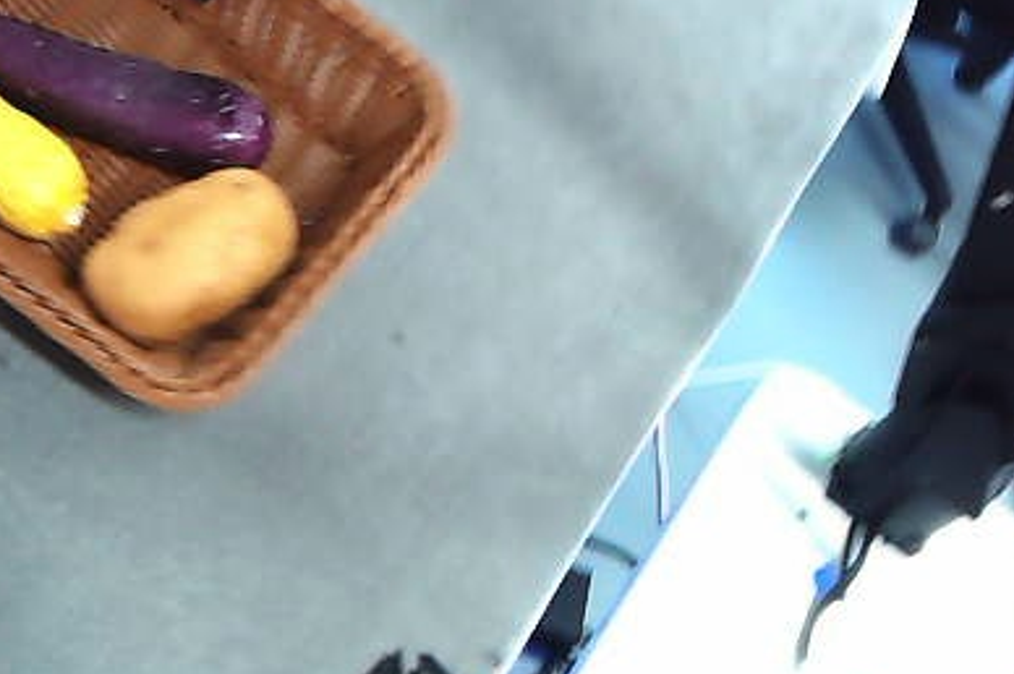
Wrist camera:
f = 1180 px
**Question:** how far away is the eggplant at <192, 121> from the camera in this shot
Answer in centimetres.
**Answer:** 53.6cm

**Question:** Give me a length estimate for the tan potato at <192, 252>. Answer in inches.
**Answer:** 3.9in

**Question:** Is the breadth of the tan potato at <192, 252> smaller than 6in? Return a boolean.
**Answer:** True

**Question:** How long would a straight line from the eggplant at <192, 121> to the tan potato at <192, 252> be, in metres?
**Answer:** 0.070m

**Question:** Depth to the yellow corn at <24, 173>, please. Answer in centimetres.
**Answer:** 50.1cm

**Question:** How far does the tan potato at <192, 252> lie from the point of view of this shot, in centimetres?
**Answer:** 50.8cm

